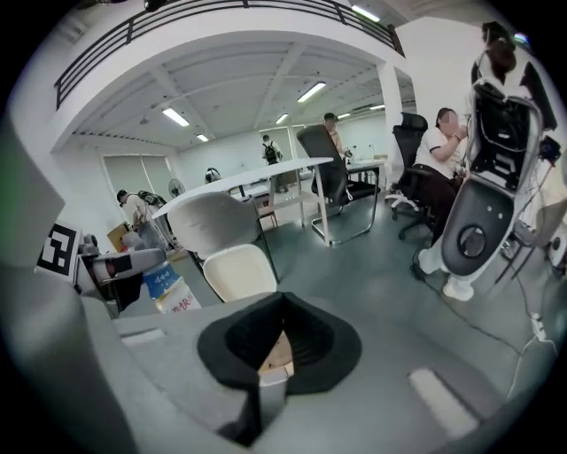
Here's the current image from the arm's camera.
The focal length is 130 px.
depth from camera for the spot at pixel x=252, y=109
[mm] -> Approximately 3567 millimetres.
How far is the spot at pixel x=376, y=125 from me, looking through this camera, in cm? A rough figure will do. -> 428 centimetres or so.
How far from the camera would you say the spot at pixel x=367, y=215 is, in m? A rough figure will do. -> 1.49 metres from the camera.
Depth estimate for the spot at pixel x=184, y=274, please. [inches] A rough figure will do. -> Maybe 51 inches.
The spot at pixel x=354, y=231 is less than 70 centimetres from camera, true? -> no
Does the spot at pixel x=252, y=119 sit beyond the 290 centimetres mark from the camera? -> yes
